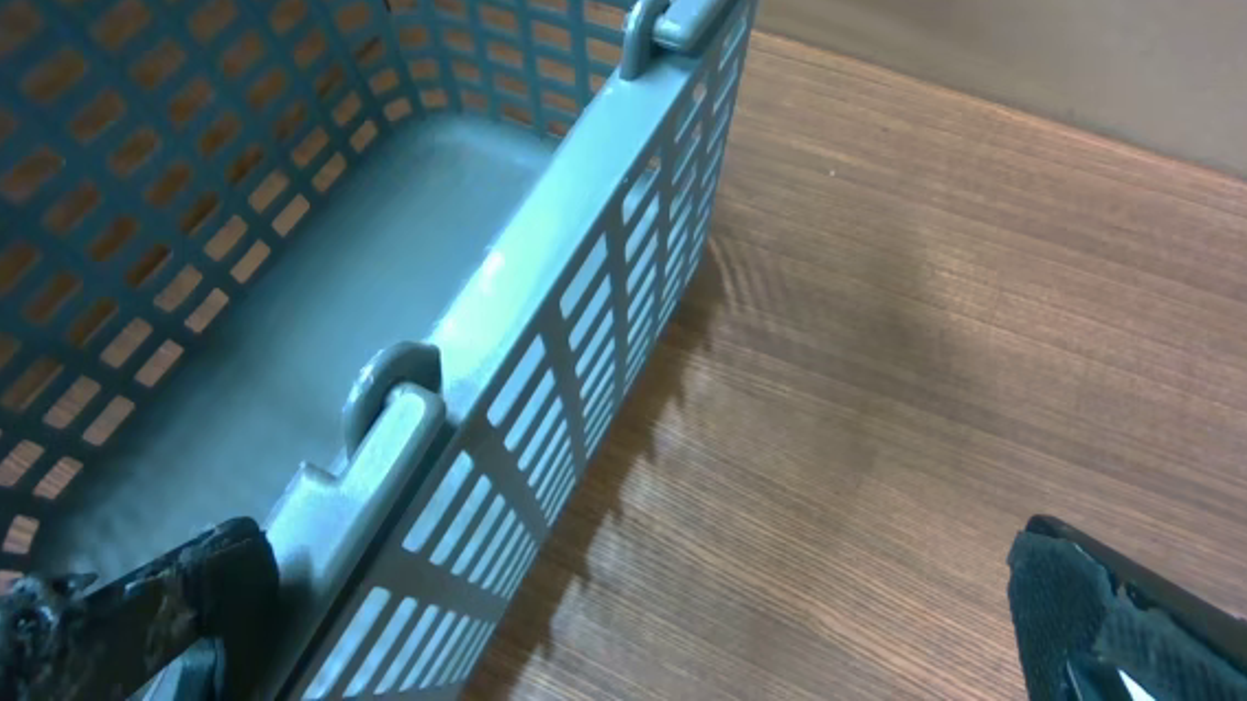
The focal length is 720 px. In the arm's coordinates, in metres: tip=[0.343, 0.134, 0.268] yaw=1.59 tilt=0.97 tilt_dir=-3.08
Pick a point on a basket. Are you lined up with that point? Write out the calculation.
Basket: at (253, 84)
Where the gripper would land if lowered straight down: (682, 664)
Offset right in the picture ≈ -0.222 m
Offset up in the picture ≈ 0.269 m
Picture right, in the arm's axes = (cos(yaw), sin(yaw)) = (cos(1.59), sin(1.59)) = (-0.019, 1.000)
Picture up, in the arm's axes = (-sin(yaw), cos(yaw)) = (-1.000, -0.019)
Move = offset right × picture right + offset up × picture up = -0.222 × (-0.019, 1.000) + 0.269 × (-1.000, -0.019) = (-0.265, -0.227) m
Goal = tip + move = (0.343, 0.134) + (-0.265, -0.227) = (0.078, -0.093) m
Length of the move = √((-0.265)² + (-0.227)²) = 0.349 m
Lined up (within 0.02 m)? 0.349 ≥ 0.02, so no
